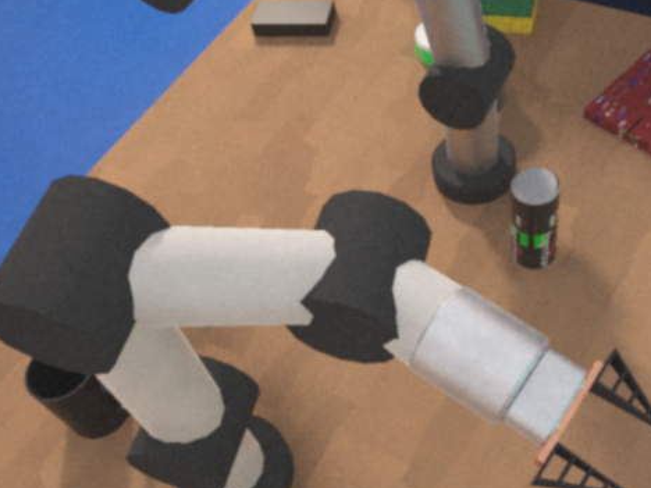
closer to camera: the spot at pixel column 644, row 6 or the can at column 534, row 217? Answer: the can at column 534, row 217
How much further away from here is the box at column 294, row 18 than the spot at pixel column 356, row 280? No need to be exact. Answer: approximately 0.7 m
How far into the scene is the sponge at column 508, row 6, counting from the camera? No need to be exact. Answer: approximately 1.2 m
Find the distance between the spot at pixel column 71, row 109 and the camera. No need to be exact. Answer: approximately 2.4 m
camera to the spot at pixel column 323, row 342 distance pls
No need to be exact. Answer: approximately 0.6 m
